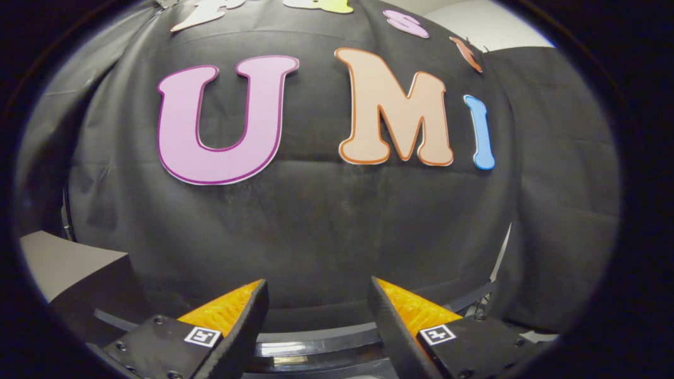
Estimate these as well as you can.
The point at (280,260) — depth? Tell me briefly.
Close to 35.3 cm.
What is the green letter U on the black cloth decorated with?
The letter U is not green; it is light purple with a darker purple edge.
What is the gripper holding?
Nothing
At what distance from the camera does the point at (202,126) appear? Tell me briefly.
It's about 29.3 cm away.
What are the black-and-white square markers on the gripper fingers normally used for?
They are normally used to let a camera track the position of the fingers.
